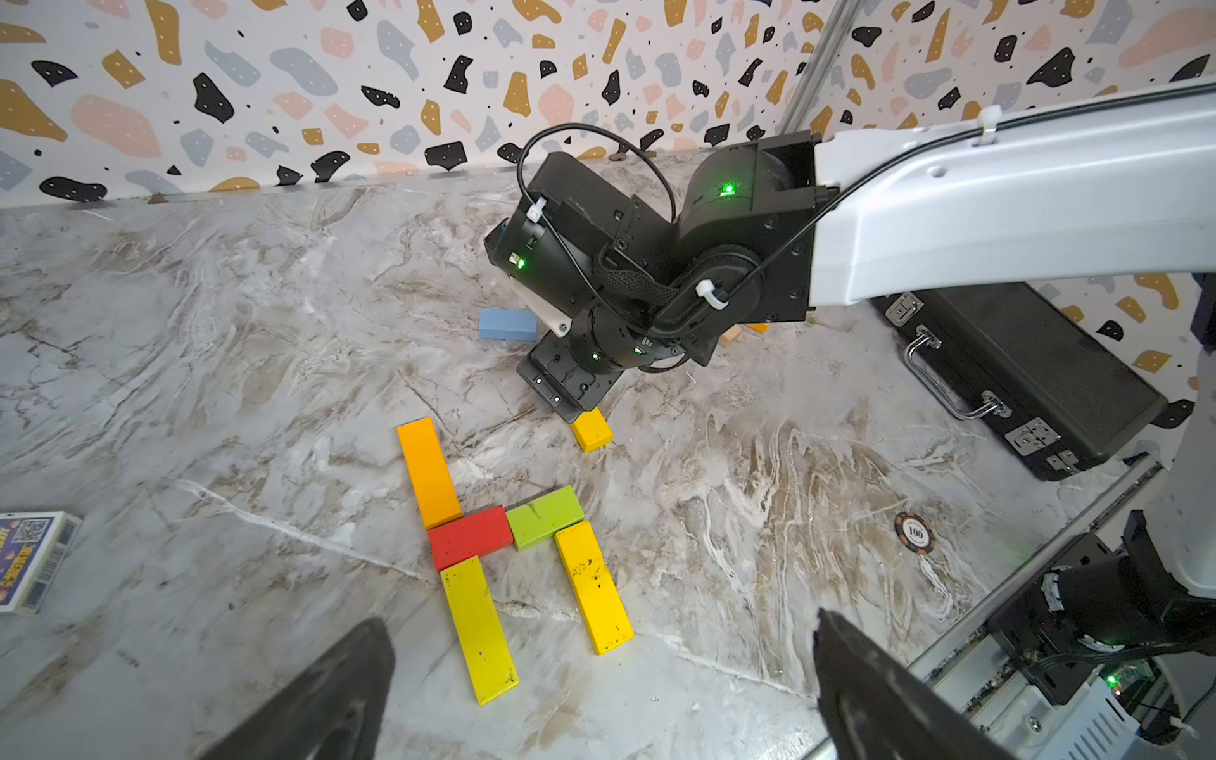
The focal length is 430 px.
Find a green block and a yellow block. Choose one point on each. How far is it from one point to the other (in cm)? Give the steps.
Green block: pixel (555, 510), depth ≈ 35.8 cm
Yellow block: pixel (601, 605), depth ≈ 32.5 cm
Difference in the image plane ≈ 7.1 cm
Depth difference = 35.8 - 32.5 = 3.3 cm
Total distance = √(difference in the image plane² + depth difference²) = √(7.1² + 3.3²) = 7.8 cm
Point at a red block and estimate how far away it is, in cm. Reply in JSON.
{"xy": [479, 534], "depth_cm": 33.6}
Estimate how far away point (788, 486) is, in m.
0.425
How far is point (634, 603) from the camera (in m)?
0.345
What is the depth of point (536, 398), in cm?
42.5
